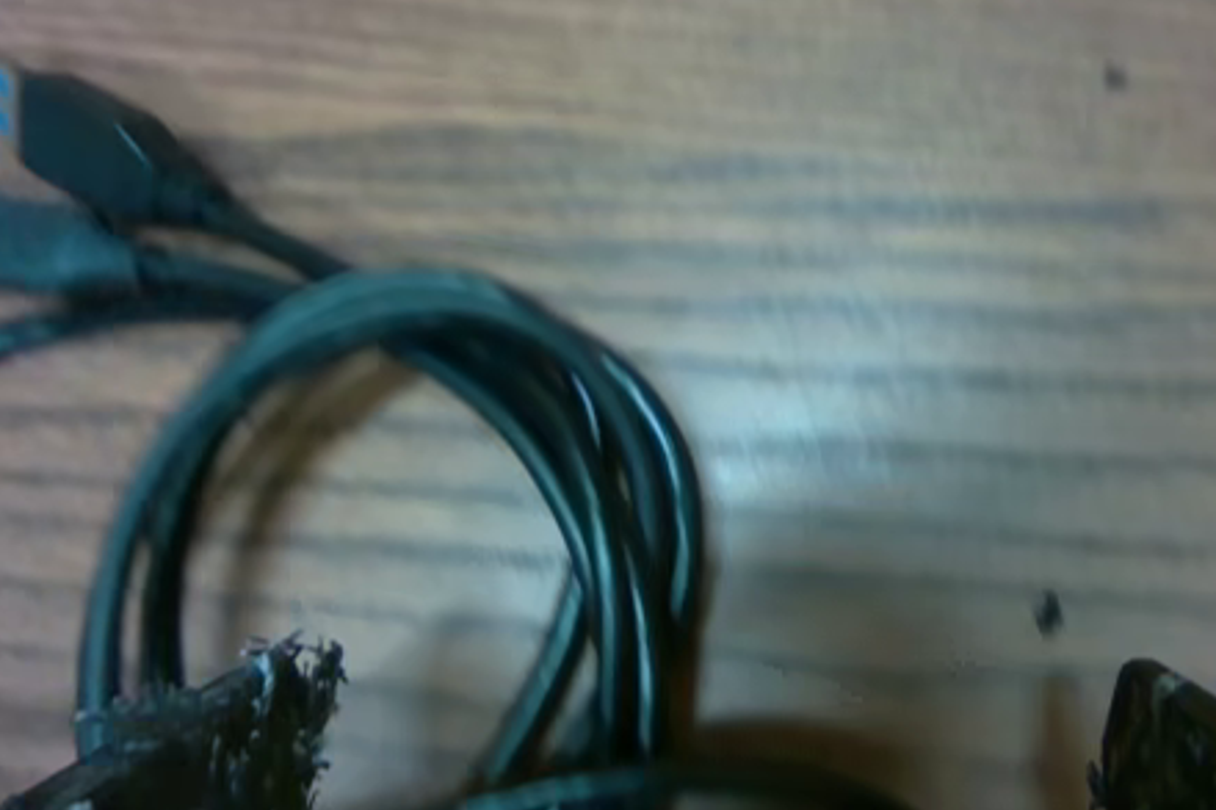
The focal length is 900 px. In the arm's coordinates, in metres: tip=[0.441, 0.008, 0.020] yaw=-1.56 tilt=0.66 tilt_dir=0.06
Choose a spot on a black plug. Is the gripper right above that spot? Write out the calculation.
Black plug: pixel (98, 145)
Spot straight below the gripper: (731, 677)
Error right in the image ≈ -0.101 m
Error up in the image ≈ 0.079 m
Image right, in the arm's axes = (cos(yaw), sin(yaw)) = (cos(-1.56), sin(-1.56)) = (0.011, -1.000)
Image up, in the arm's axes = (-sin(yaw), cos(yaw)) = (1.000, 0.011)
Move = error right × image right + error up × image up = -0.101 × (0.011, -1.000) + 0.079 × (1.000, 0.011) = (0.078, 0.102) m
Goal = tip + move = (0.441, 0.008) + (0.078, 0.102) = (0.519, 0.110) m
Length of the move = √(0.078² + 0.102²) = 0.128 m
Lined up (within 0.02 m)? 0.128 ≥ 0.02, so no
